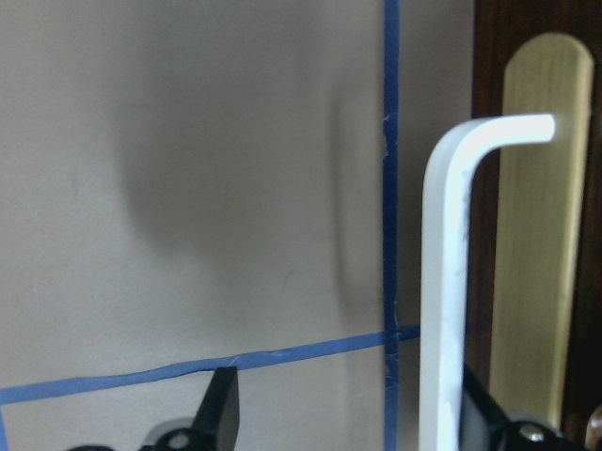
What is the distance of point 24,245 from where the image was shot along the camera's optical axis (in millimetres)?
229

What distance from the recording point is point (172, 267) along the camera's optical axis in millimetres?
252

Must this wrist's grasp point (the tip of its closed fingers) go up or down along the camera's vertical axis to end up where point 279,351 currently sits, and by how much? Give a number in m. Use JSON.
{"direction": "down", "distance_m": 0.023}

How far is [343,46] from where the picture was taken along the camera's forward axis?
0.254 meters

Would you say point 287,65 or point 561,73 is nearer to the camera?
point 561,73

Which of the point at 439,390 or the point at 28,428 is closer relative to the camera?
the point at 439,390

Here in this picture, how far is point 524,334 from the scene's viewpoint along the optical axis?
140 millimetres

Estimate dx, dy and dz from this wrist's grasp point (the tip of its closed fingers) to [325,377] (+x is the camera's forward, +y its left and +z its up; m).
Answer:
(0.133, -0.003, -0.043)

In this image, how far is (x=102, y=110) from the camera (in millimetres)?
227

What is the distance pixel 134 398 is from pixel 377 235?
18.0 cm

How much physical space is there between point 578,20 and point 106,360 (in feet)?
0.882

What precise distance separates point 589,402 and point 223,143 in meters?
0.202

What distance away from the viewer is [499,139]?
11.8cm

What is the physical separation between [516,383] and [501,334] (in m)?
0.016

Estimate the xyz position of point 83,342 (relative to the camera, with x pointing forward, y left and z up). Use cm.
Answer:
(24.7, 12.5, -6.5)

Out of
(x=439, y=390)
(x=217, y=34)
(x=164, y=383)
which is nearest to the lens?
(x=439, y=390)

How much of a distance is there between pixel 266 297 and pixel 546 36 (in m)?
0.198

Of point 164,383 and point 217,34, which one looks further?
point 164,383

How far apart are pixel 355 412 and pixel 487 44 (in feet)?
0.803

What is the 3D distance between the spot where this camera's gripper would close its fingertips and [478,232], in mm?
76

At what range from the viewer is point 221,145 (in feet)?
0.808

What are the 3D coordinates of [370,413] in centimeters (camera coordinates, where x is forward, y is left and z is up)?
(30.8, -4.7, -13.2)

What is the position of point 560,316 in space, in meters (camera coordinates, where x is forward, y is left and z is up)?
(0.128, -0.075, -0.026)

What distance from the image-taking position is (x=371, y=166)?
0.896ft

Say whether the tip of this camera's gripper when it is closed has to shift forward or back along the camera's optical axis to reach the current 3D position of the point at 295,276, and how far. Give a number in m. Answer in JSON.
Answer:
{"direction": "forward", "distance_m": 0.113}

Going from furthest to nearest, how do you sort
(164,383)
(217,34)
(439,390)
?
(164,383)
(217,34)
(439,390)

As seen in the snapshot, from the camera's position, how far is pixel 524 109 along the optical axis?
5.36 inches
